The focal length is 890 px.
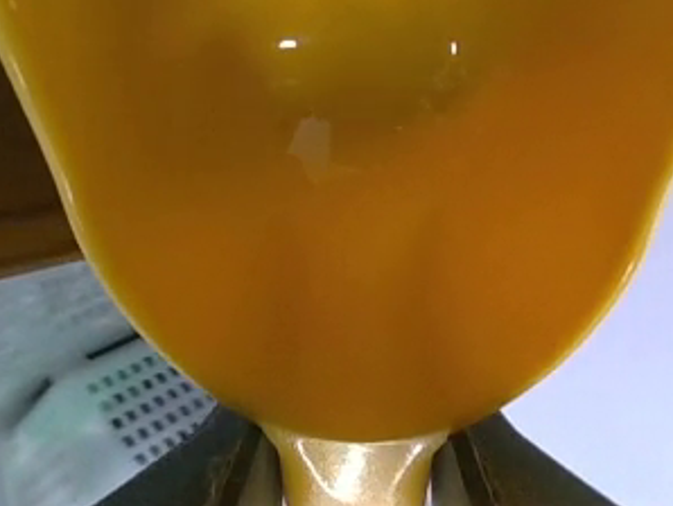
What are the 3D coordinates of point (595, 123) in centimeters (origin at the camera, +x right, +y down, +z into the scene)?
(2.5, -1.2, 8.4)

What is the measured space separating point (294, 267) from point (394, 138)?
0.059 ft

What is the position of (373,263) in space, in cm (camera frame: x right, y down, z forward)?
(0.4, 0.1, 9.4)

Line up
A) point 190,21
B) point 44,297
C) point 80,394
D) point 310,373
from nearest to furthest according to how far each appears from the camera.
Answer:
point 190,21
point 310,373
point 44,297
point 80,394

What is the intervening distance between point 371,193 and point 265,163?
11mm

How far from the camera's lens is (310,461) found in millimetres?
113

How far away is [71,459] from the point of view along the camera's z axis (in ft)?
1.825

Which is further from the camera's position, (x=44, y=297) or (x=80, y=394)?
(x=80, y=394)

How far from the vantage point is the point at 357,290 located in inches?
3.76

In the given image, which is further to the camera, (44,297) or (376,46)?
(44,297)

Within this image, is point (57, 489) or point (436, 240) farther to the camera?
point (57, 489)

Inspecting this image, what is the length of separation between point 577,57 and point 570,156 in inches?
0.40

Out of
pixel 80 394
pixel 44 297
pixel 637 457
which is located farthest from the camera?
pixel 637 457

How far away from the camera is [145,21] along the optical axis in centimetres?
7.9

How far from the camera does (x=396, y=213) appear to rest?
91 mm

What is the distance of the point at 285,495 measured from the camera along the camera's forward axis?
12.2 centimetres

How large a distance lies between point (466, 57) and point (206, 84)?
25 millimetres

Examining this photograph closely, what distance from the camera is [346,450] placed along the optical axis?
11.0 centimetres

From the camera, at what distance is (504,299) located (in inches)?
3.71

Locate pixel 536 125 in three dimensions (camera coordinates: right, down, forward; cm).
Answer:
(1.9, -1.2, 8.5)

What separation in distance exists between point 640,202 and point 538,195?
1.0 cm

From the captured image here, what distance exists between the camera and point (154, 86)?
0.273 ft

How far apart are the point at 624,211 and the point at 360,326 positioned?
0.031 metres
